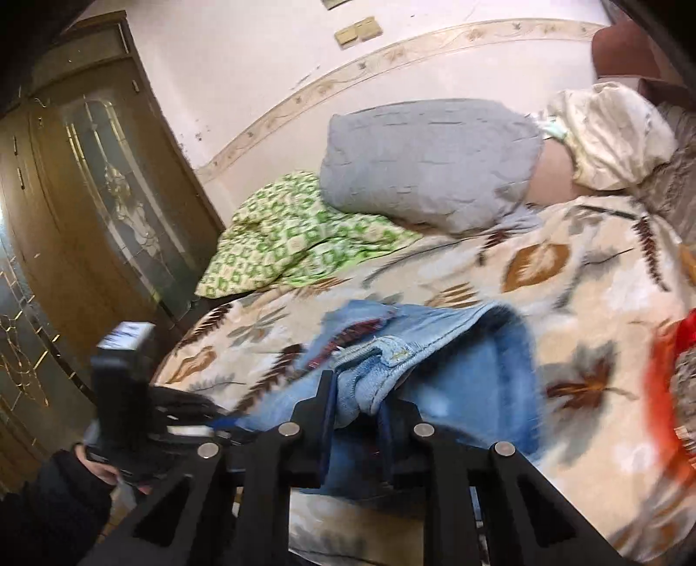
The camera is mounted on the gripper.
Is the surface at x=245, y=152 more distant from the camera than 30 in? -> yes
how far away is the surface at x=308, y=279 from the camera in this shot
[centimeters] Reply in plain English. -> The depth of the surface at x=308, y=279 is 64.5 cm.
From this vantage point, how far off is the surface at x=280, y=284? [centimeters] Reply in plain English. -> The camera sees the surface at x=280, y=284 at a depth of 68.0 cm.
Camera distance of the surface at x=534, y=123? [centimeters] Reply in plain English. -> The surface at x=534, y=123 sits 43.0 cm from the camera.
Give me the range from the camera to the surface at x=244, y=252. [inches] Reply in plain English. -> The depth of the surface at x=244, y=252 is 29.2 in.
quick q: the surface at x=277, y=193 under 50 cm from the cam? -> no
